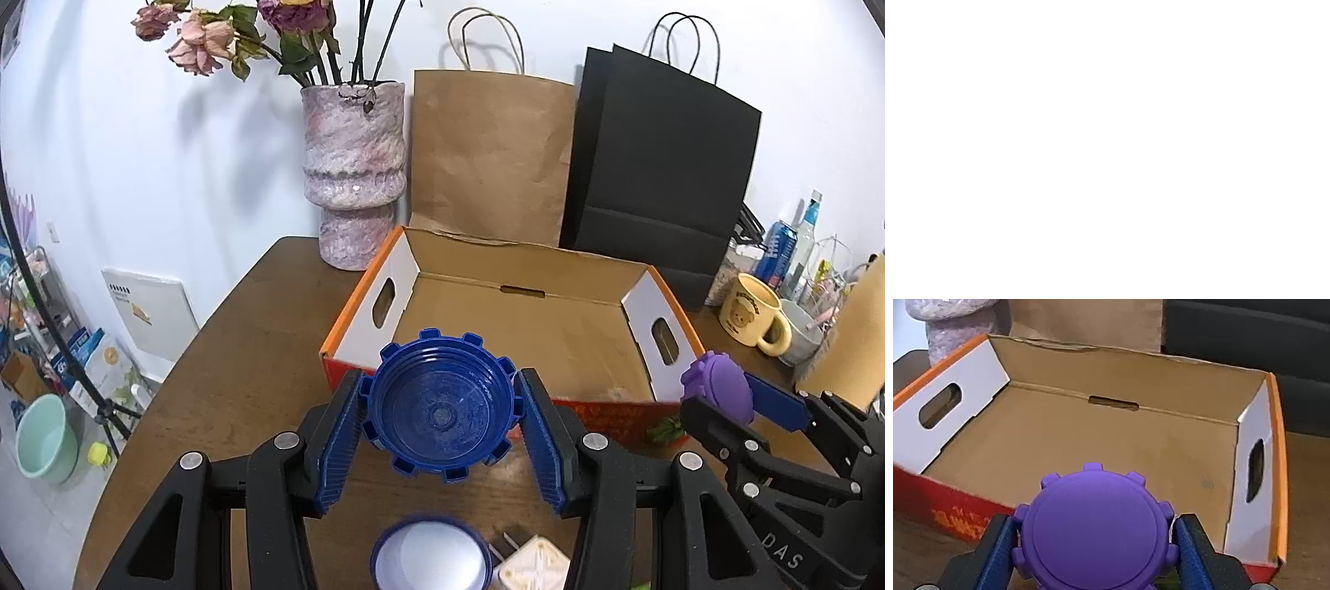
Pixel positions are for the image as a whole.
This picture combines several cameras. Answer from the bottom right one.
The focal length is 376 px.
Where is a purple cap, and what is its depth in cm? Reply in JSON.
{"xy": [1095, 543], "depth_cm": 10.4}
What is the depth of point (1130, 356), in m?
0.38
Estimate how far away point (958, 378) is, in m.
0.38
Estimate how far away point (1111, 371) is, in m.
0.40
